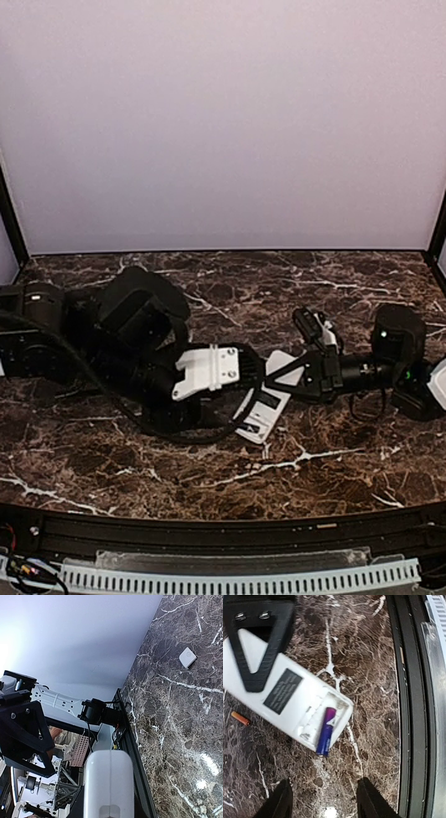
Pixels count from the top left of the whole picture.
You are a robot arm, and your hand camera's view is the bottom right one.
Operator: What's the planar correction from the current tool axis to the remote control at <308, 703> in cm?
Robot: left: 1.3, up: 1.1
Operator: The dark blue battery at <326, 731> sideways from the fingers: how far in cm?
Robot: right: 0.2
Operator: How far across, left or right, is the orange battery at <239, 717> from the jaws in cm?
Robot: left: 15.3
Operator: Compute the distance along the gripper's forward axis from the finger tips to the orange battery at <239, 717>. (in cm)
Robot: 21.1
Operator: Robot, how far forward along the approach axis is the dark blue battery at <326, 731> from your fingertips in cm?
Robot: 6.0
